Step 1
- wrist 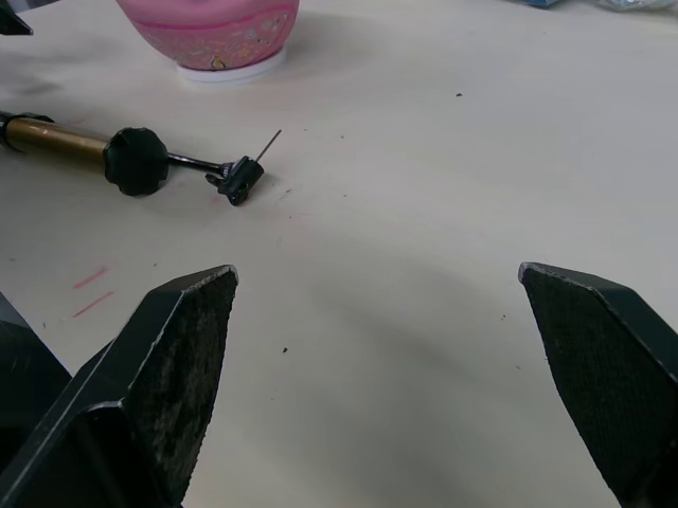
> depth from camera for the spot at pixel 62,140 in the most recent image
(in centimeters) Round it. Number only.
30
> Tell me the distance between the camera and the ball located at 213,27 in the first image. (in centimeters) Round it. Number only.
35
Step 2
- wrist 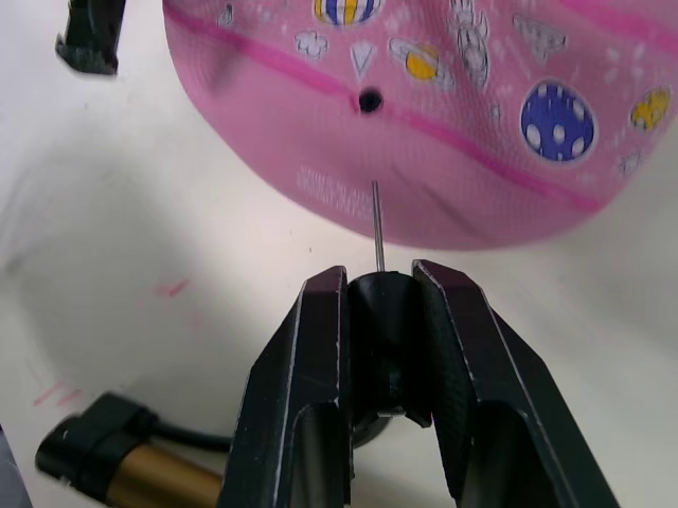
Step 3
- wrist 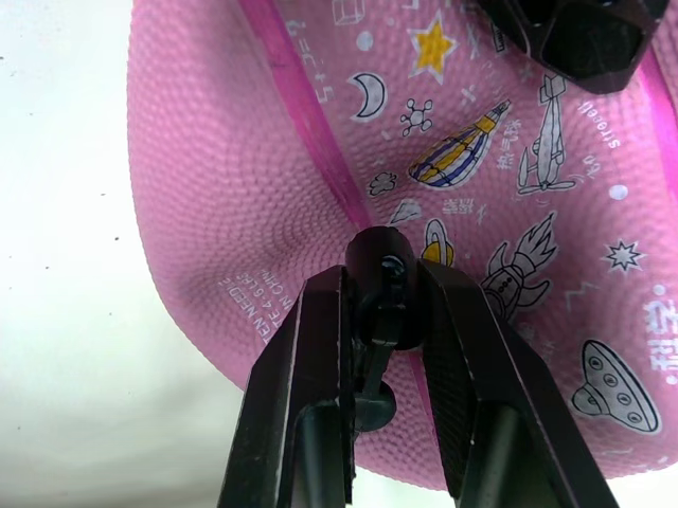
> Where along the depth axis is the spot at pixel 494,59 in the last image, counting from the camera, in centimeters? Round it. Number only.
7
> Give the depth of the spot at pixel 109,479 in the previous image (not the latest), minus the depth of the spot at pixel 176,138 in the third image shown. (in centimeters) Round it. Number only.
12
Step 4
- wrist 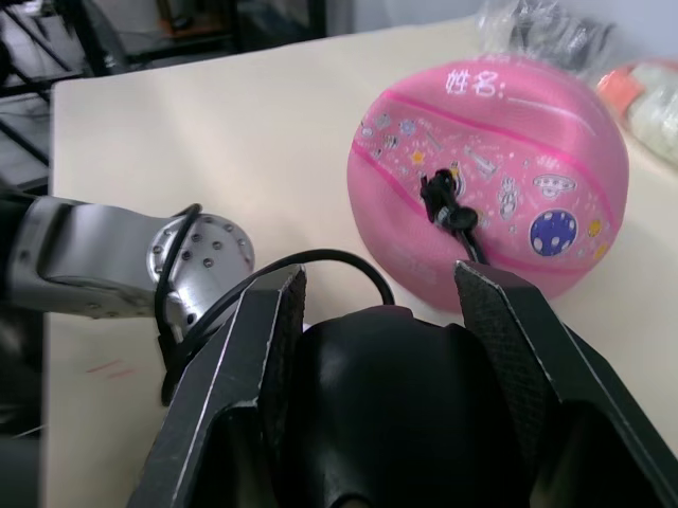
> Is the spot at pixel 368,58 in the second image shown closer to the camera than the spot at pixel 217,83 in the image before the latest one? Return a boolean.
false
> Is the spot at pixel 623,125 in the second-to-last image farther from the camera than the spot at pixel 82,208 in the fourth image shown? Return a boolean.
false
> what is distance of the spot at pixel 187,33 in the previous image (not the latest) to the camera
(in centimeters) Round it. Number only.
6
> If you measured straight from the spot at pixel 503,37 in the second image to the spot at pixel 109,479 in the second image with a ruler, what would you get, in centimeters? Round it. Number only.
24
